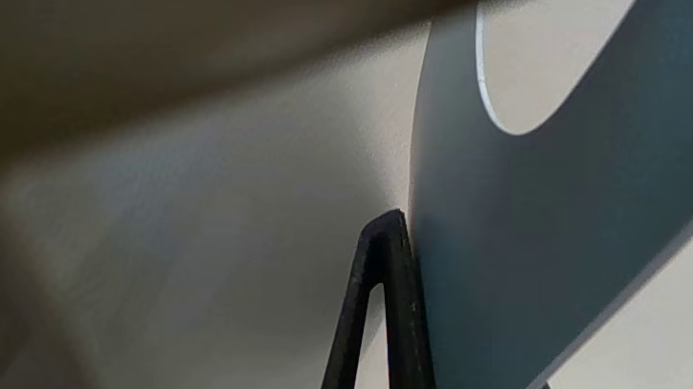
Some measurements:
(1) What's the camera's distance to the point at [223, 40], in inches? Just the number.
Solution: 5.9
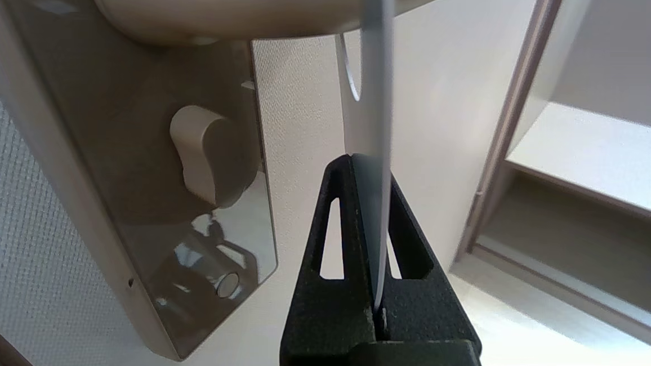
(2) What's the camera's distance to the point at [458, 236], in inches? Just the number.
Solution: 43.0
